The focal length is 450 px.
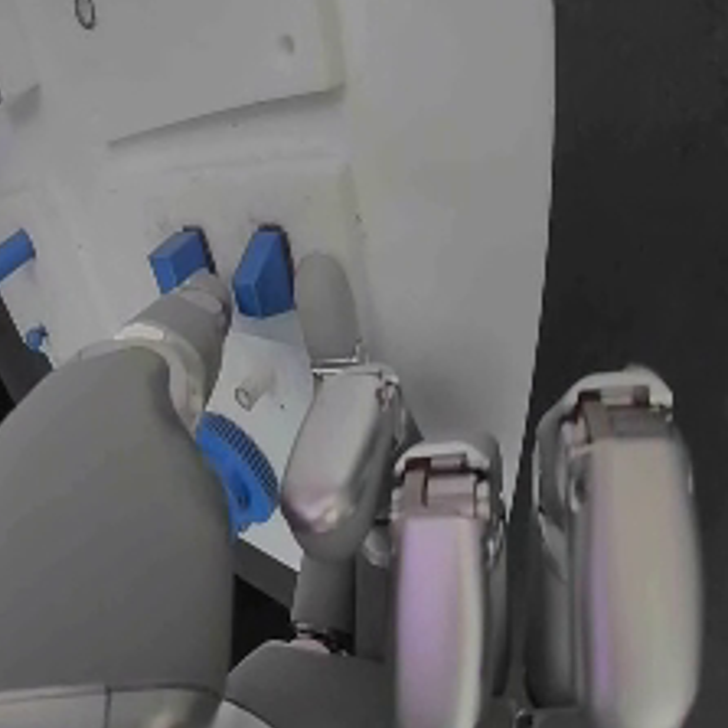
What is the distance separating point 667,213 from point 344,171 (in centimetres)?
7.7

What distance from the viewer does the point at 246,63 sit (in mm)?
102

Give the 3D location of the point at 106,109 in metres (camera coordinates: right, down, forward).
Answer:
(-0.089, -0.076, 0.132)

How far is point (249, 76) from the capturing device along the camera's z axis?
104 mm

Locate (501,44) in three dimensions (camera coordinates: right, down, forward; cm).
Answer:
(3.0, -5.2, 8.2)

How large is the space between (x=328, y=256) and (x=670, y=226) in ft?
0.286

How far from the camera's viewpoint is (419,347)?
13.4 centimetres

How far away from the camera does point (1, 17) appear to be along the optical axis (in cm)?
12.5

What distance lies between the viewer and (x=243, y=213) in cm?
13.1

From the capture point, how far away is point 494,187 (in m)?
0.100

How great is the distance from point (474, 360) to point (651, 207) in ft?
0.193

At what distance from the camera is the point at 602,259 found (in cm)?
9.6

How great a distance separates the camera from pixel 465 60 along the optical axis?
8.7 cm

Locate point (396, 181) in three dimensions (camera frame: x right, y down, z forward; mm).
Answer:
(9, -37, 110)

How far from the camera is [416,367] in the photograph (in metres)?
0.139

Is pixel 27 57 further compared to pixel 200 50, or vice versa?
pixel 27 57

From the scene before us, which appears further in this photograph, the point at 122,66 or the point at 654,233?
the point at 122,66

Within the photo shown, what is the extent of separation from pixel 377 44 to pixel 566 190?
0.049 meters

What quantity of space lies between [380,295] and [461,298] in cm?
2.5

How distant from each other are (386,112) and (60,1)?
0.413 ft

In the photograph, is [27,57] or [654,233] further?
[27,57]
